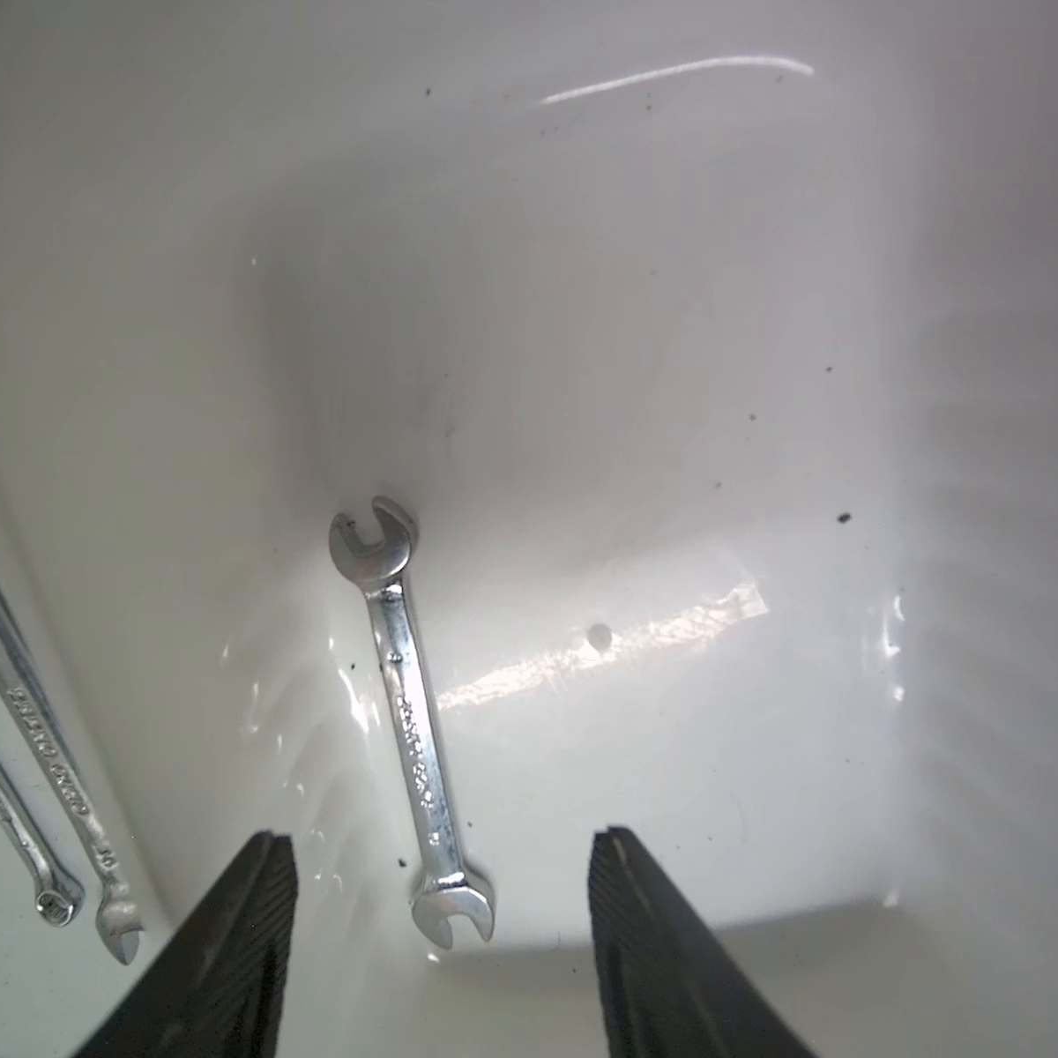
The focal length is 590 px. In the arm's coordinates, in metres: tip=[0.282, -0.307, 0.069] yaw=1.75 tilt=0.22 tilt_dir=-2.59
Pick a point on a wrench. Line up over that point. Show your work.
Wrench: at (408, 704)
Going straight down, the gripper lands at: (465, 674)
Gap right in the picture ≈ -0.015 m
Gap up in the picture ≈ -0.009 m
Picture right, in the arm's axes = (cos(yaw), sin(yaw)) = (cos(1.75), sin(1.75)) = (-0.178, 0.984)
Picture up, in the arm's axes = (-sin(yaw), cos(yaw)) = (-0.984, -0.178)
Move = gap right × picture right + gap up × picture up = -0.015 × (-0.178, 0.984) + (-0.009) × (-0.984, -0.178) = (0.012, -0.013) m
Target = tip + move = (0.282, -0.307) + (0.012, -0.013) = (0.294, -0.320) m
Distance to move = √(0.012² + (-0.013)²) = 0.018 m
Lined up before the move (within 0.02 m)? 0.018 < 0.02, so yes
